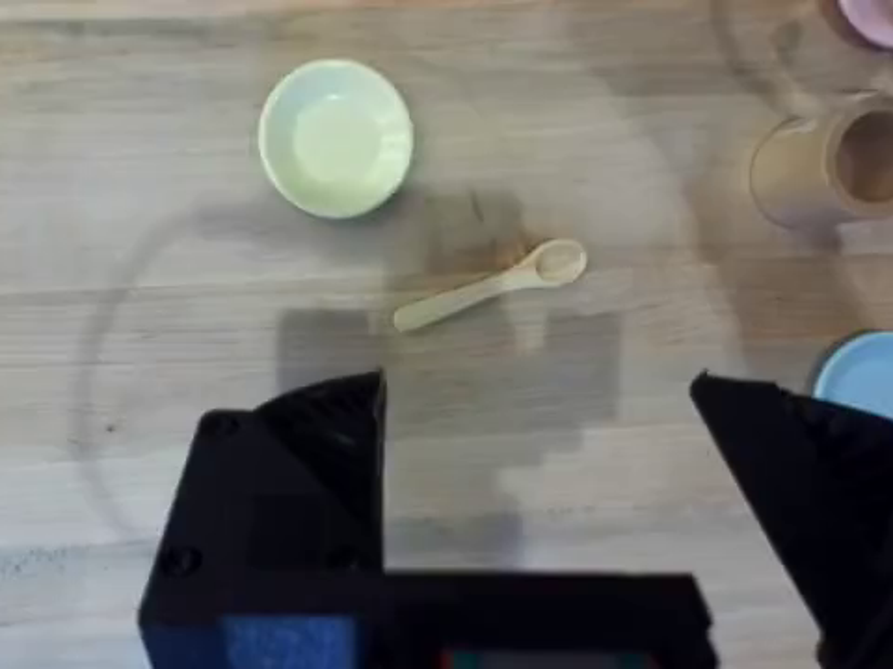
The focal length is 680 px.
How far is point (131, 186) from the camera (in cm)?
35.9
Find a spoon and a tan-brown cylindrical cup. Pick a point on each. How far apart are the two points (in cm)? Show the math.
Spoon: pixel (553, 266), depth ≈ 37.4 cm
Tan-brown cylindrical cup: pixel (875, 151), depth ≈ 34.7 cm
Difference in the image plane ≈ 16.8 cm
Depth difference = 37.4 - 34.7 = 2.7 cm
Distance = √(difference in the image plane² + depth difference²) = √(16.8² + 2.7²) = 17.0 cm
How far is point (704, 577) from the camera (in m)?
0.401
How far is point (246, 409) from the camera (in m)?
0.373
